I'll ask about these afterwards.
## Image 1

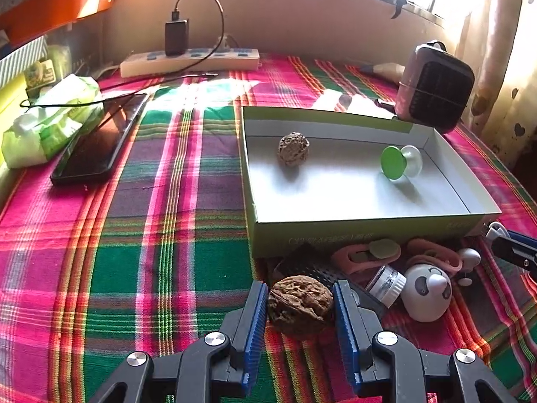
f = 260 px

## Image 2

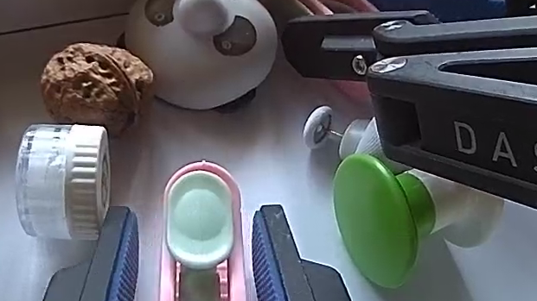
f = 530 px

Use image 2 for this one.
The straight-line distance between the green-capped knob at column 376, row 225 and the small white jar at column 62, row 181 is 2.8 inches.
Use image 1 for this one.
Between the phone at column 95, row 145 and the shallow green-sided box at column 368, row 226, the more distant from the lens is the phone.
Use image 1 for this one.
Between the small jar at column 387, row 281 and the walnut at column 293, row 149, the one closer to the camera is the small jar.
